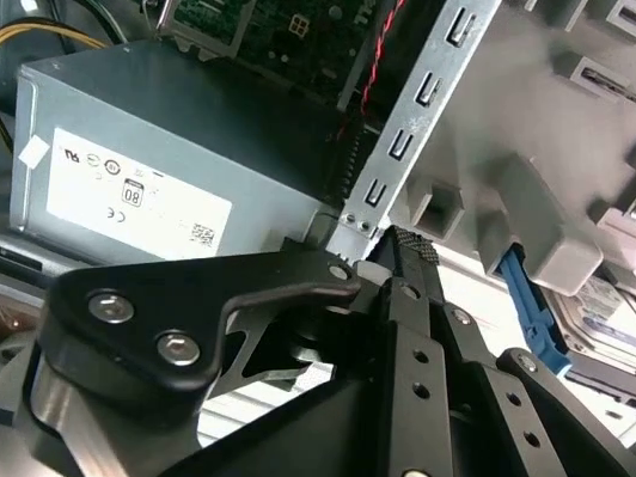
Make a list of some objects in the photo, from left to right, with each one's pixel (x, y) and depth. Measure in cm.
gray power supply: [145, 151], 20.0 cm
green circuit board: [309, 46], 29.9 cm
red wire: [389, 20], 16.3 cm
blue plastic drive bracket: [536, 322], 27.9 cm

